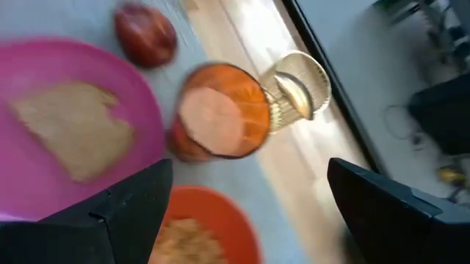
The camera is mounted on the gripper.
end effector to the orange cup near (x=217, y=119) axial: 5.3 inches
